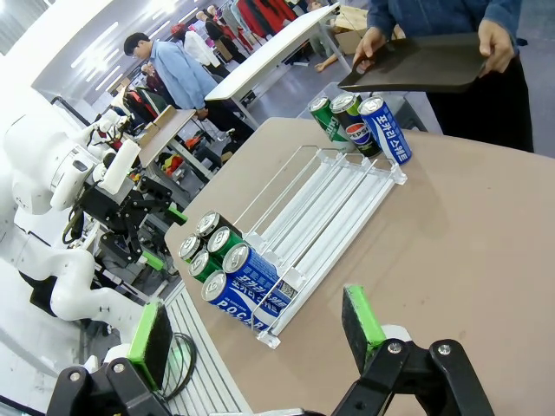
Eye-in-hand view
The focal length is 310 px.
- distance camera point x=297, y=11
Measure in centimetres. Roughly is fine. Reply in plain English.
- Point x=297, y=11 has a depth from the camera of 362 centimetres.
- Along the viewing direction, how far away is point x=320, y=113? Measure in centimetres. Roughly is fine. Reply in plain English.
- Point x=320, y=113 sits 63 centimetres from the camera.
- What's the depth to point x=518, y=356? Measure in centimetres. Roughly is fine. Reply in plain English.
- Point x=518, y=356 is at a depth of 26 centimetres.
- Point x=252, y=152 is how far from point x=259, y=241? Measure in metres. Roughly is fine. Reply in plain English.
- In the real scene, point x=259, y=241 and point x=252, y=152 are separated by 0.46 metres, point to point.
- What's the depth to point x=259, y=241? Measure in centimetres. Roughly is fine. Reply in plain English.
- In this image, the depth of point x=259, y=241 is roughly 65 centimetres.
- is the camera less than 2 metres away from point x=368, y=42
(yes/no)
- Yes
